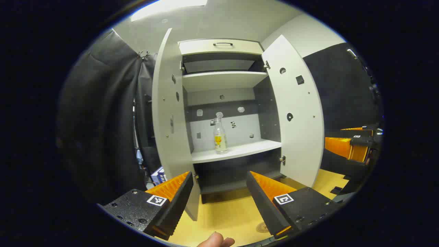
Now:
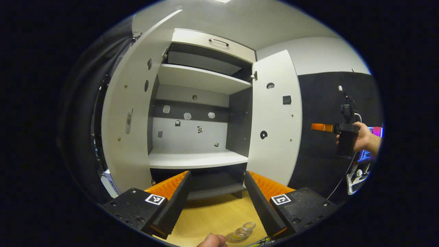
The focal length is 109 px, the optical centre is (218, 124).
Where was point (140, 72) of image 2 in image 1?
[170, 87]
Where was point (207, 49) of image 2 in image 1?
[215, 53]
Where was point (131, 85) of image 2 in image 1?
[167, 98]
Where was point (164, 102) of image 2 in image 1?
[196, 107]
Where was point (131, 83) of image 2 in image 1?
[166, 97]
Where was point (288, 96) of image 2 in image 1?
[300, 76]
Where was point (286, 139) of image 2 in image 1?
[310, 116]
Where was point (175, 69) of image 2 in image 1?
[195, 77]
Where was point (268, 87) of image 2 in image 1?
[281, 72]
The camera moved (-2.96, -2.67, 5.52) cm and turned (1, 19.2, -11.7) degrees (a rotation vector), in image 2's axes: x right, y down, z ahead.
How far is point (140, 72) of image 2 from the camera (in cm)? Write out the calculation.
In image 1: (170, 87)
Lens distortion: too large to triangulate
Estimated depth ≈ 15.9 cm
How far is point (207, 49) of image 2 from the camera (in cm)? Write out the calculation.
In image 1: (215, 53)
Lens distortion: too large to triangulate
Estimated depth ≈ 41.5 cm
